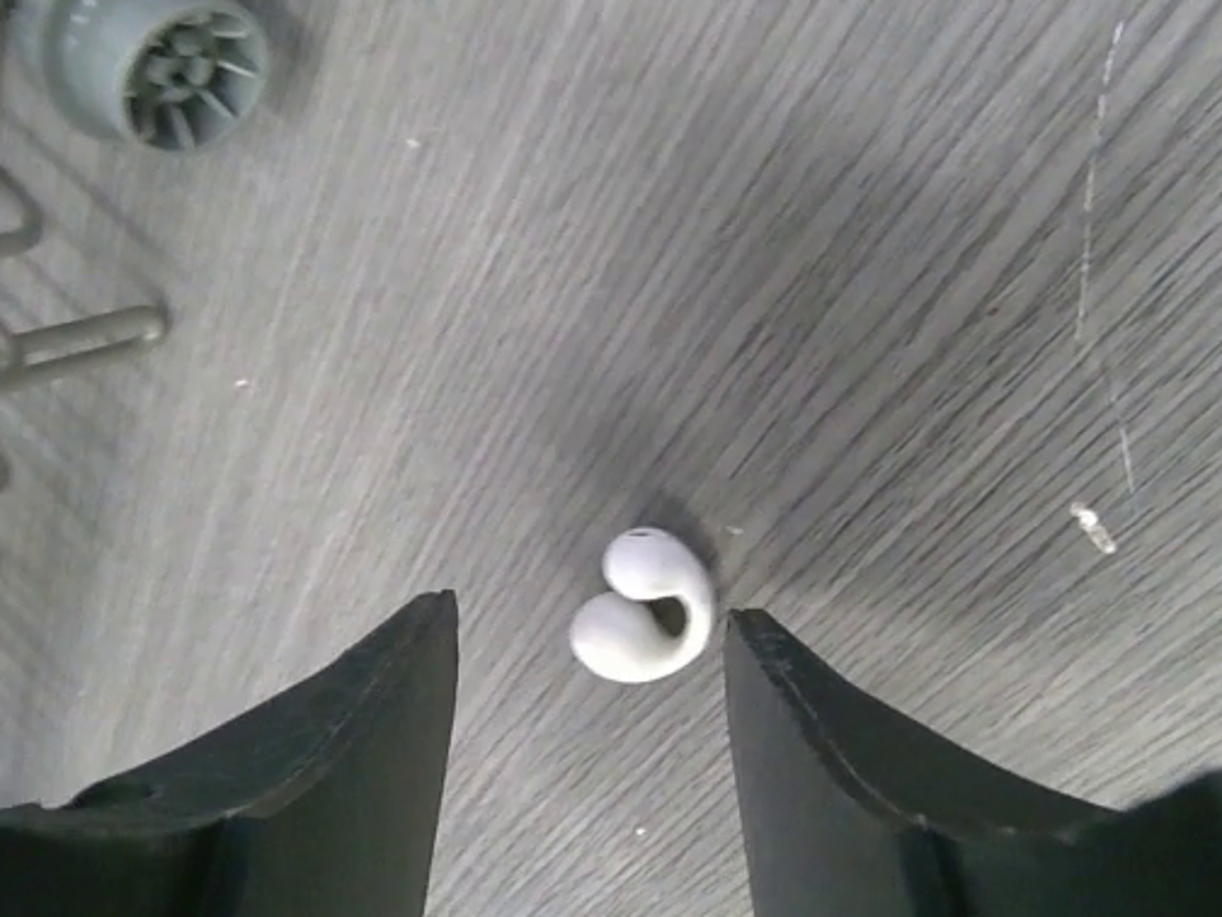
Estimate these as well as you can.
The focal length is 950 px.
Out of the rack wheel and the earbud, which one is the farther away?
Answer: earbud
